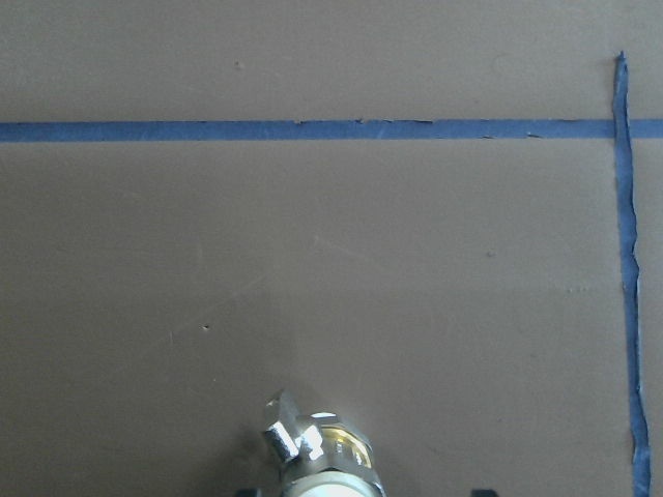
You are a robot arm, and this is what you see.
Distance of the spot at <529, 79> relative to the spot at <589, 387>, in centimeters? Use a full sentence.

The distance from the spot at <589, 387> to the spot at <529, 79> is 15.9 cm.

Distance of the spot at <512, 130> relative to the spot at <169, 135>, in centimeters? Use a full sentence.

The distance from the spot at <169, 135> to the spot at <512, 130> is 17.3 cm.

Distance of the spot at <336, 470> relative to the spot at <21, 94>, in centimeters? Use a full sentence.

The distance from the spot at <21, 94> to the spot at <336, 470> is 22.9 cm.

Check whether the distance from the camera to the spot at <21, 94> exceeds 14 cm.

Yes

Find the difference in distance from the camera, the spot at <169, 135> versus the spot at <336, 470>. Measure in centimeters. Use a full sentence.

Subtracting the depth of the spot at <336, 470> from that of the spot at <169, 135> gives 6.0 cm.

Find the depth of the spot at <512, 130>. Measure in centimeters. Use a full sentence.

From the lens, the spot at <512, 130> is about 24.6 cm away.

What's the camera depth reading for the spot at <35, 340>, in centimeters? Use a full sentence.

The estimated depth of the spot at <35, 340> from the camera is 23.0 cm.

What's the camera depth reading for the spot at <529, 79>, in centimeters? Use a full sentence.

Judging by eye, the spot at <529, 79> is 24.8 cm from the camera.

